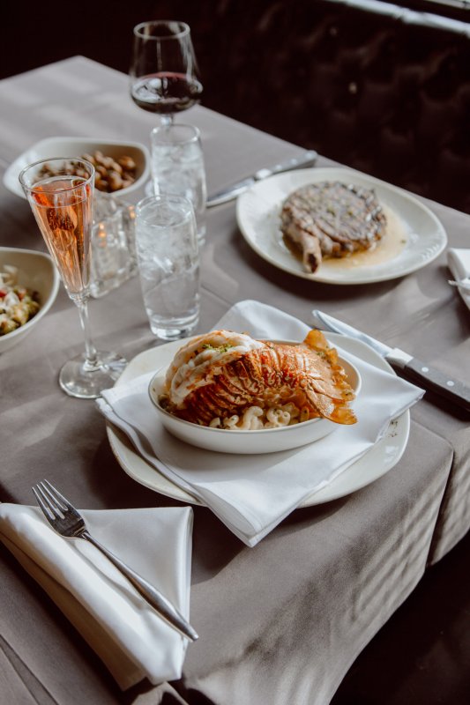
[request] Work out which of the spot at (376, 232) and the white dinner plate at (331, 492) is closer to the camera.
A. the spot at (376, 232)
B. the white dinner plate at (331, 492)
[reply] B.
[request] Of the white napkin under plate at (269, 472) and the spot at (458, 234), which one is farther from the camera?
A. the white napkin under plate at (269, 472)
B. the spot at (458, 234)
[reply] B.
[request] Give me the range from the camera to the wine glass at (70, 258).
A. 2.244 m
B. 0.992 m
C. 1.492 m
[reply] B.
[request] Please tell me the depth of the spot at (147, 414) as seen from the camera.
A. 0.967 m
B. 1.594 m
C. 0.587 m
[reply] A.
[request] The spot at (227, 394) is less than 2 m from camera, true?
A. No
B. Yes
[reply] B.
